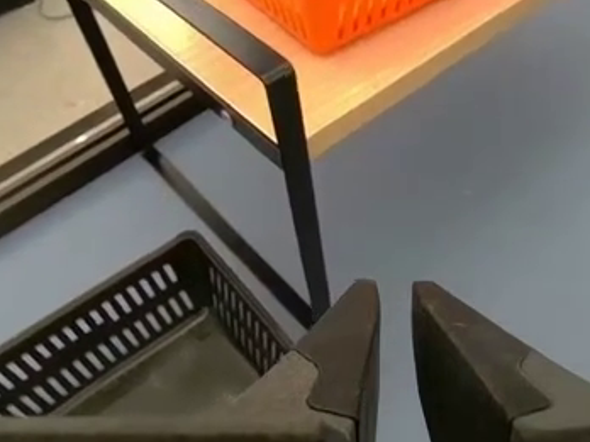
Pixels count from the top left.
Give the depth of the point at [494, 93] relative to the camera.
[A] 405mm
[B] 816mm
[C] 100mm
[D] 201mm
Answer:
A
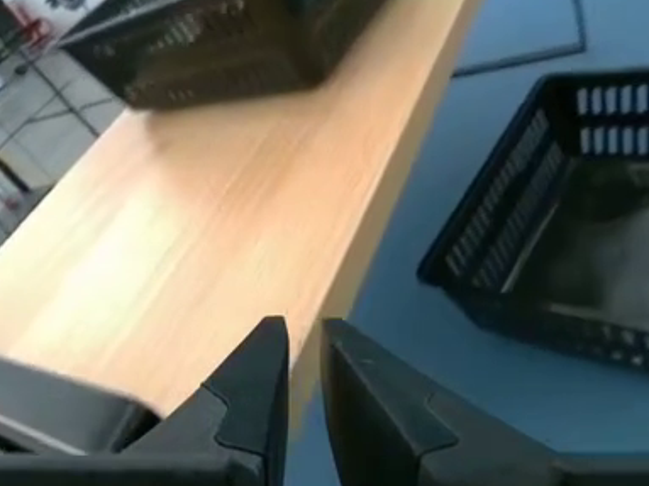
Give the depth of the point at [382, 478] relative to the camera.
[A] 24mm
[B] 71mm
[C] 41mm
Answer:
B
